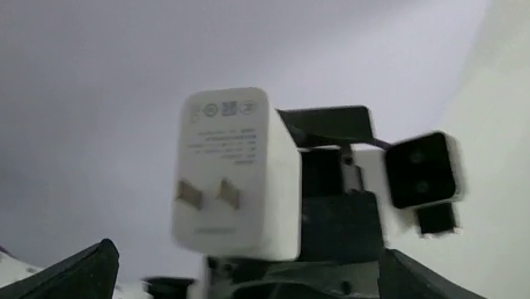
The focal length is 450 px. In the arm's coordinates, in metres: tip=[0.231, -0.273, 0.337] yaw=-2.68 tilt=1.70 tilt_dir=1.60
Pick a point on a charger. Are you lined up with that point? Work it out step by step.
Charger: pixel (238, 166)
Spot straight below the gripper: (246, 254)
Gap right in the image: about 0.005 m
Gap up in the image: about -0.029 m, after correcting for the viewing angle (in raw pixels, the point is above the landing spot)
Image right, in the arm's axes = (cos(yaw), sin(yaw)) = (cos(-2.68), sin(-2.68)) = (-0.895, -0.445)
Image up, in the arm's axes = (-sin(yaw), cos(yaw)) = (0.445, -0.895)
Move = gap right * image right + gap up * image up = 0.005 * (-0.895, -0.445) + (-0.029) * (0.445, -0.895) = (-0.017, 0.024) m
Goal = tip + move = (0.231, -0.273) + (-0.017, 0.024) = (0.214, -0.249) m
Length of the move = sqrt((-0.017)^2 + 0.024^2) = 0.029 m
Lined up (within 0.02 m)? 0.029 >= 0.02, so no
